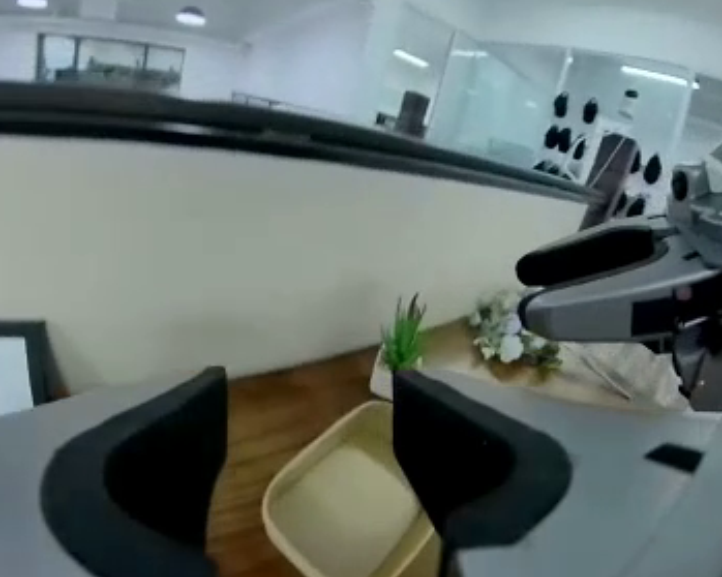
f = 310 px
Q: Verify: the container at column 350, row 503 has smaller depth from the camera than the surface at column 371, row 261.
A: yep
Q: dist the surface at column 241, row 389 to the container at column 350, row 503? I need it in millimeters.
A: 167 mm
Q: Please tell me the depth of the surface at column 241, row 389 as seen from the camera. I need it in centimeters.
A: 34.3 cm
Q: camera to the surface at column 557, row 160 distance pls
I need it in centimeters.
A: 284.1 cm
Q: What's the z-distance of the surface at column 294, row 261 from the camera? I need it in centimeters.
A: 31.4 cm
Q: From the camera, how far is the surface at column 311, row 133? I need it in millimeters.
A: 295 mm
